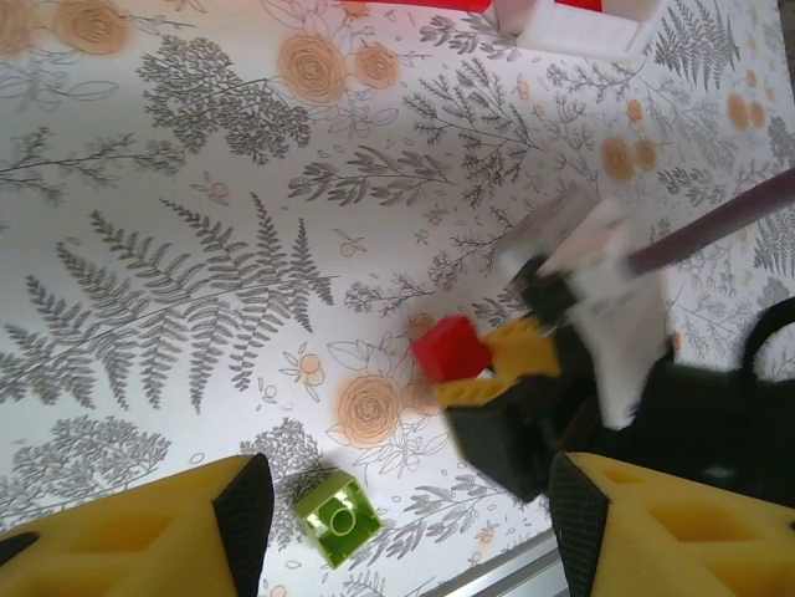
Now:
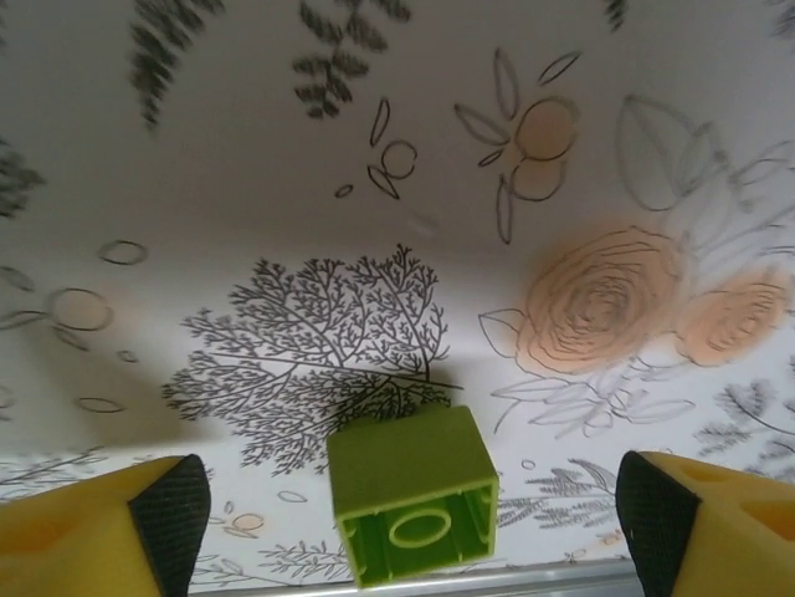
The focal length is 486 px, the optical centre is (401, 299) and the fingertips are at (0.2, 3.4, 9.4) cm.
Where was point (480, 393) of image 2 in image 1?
[347, 467]
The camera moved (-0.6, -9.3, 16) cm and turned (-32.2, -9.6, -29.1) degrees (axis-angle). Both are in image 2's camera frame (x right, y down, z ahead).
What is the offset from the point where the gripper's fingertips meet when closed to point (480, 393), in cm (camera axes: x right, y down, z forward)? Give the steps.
Match in image 1: (347, 467)
Lens distortion: small
Without the rotation = (347, 467) rotated by (32.2, 9.6, 29.1) degrees = (424, 171)
Shift in y = 171 - 393 = -222 px
Pixels from centre = 171 - 299 = -128 px
Depth = (focal length * move down - pixels from centre * move ahead) / shift = (486 * (-9.3) - (-128) * 16) / (-222) = (-4519.8 - (-2048)) / (-222) = -2471.8 / (-222) = 11.1 cm
Right of the camera = (x - centre x) * depth / focal length = (480 - 401) * 11.1 / 486 = 1.8 cm
Down from the camera = (y - centre y) * depth / focal length = (393 - 299) * 11.1 / 486 = 2.1 cm
From the fingertips = (right, down, depth) - fingertips = (1.8, 2.1, 11.1) - (0.2, 3.4, 9.4) = (1.6, -1.3, 1.7) cm
Is that point where the fingertips would close? no
